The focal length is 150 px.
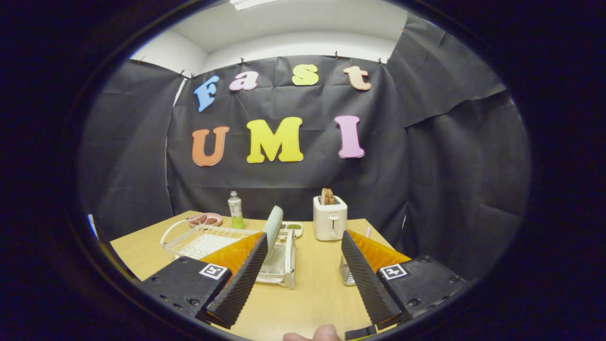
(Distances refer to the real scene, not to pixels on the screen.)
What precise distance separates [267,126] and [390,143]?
2.596 feet

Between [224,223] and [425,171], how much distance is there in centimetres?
118.0

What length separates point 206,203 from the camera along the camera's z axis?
85.4 cm

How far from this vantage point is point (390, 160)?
877mm

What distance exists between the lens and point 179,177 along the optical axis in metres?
0.816

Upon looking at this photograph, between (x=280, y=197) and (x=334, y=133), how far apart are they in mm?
541

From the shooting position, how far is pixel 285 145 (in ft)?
2.842

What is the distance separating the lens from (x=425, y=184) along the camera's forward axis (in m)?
0.684

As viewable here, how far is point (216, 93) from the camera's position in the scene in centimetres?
80.8

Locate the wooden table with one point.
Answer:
(307, 293)

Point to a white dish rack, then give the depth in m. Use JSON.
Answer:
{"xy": [208, 239], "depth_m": 0.465}

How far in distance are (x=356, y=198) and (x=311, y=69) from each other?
1056 millimetres

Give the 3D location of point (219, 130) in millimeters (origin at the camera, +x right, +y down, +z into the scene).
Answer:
(-569, -331, 834)

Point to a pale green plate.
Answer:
(273, 226)

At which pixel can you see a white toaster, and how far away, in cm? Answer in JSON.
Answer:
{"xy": [330, 218], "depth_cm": 53.7}

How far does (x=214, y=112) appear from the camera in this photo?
819 millimetres

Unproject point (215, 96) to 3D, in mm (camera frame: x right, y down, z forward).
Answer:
(-670, -651, 808)

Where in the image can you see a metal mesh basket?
[346,274]

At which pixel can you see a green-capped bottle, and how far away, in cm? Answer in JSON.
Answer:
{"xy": [235, 210], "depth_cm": 63.0}

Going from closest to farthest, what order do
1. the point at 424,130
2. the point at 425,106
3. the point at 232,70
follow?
the point at 425,106 < the point at 424,130 < the point at 232,70

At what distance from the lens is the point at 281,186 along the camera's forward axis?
876 millimetres

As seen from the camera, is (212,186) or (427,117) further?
(212,186)
